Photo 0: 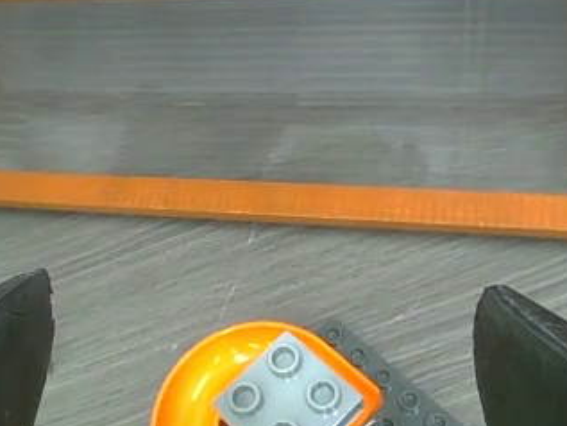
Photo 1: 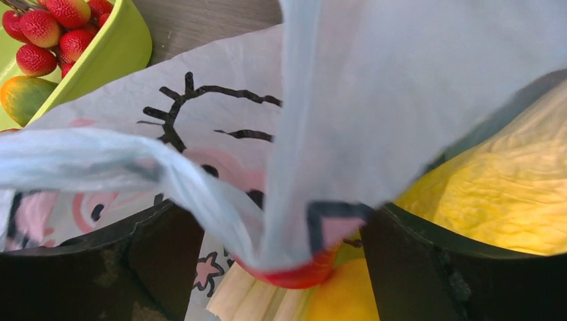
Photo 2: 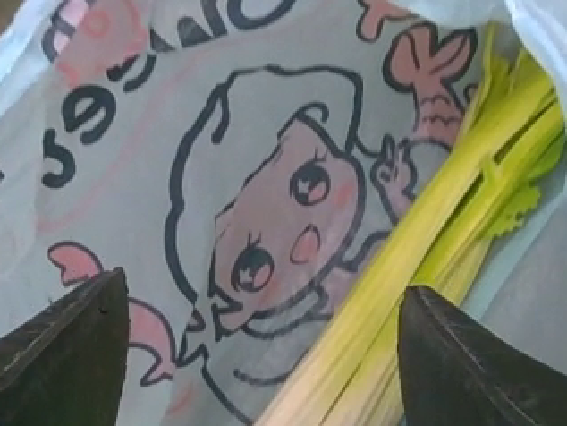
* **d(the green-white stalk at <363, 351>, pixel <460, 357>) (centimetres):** 24.6
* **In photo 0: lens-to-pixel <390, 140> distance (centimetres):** 43.6
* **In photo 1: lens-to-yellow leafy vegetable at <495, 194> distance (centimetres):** 14.8
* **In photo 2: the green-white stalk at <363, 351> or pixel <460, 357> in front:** pixel <460, 357>
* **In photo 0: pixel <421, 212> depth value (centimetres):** 38.9
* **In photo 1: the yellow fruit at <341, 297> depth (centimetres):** 15.2
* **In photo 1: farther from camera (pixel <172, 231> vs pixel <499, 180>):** pixel <499, 180>
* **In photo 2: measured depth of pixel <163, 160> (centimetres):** 30.6
